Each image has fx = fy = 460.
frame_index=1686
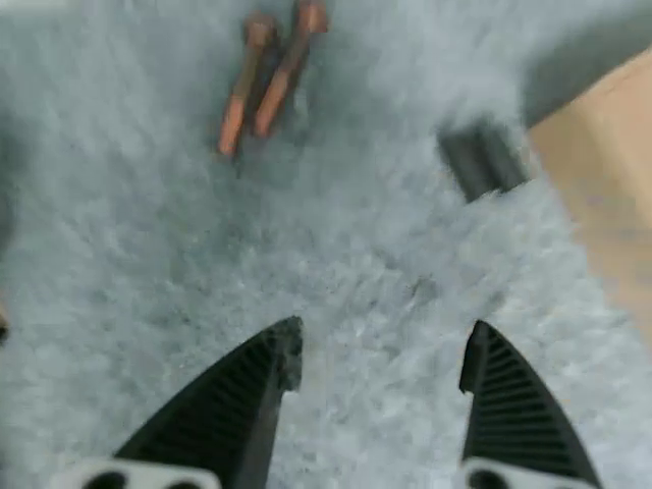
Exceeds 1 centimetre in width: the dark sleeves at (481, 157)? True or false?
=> true
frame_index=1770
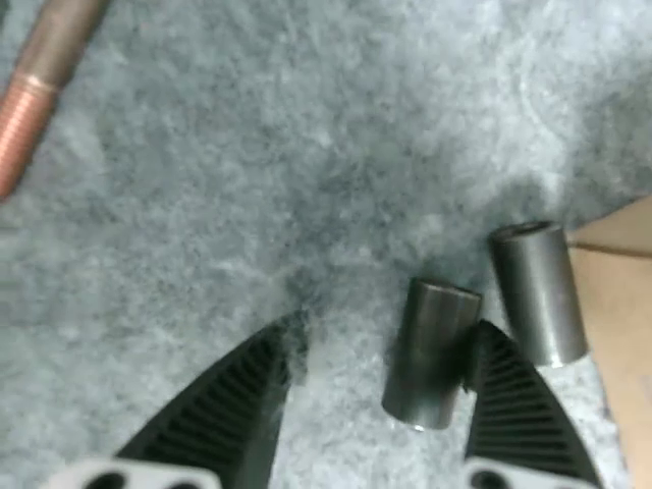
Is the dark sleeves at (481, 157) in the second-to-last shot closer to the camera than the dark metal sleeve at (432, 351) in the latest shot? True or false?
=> false
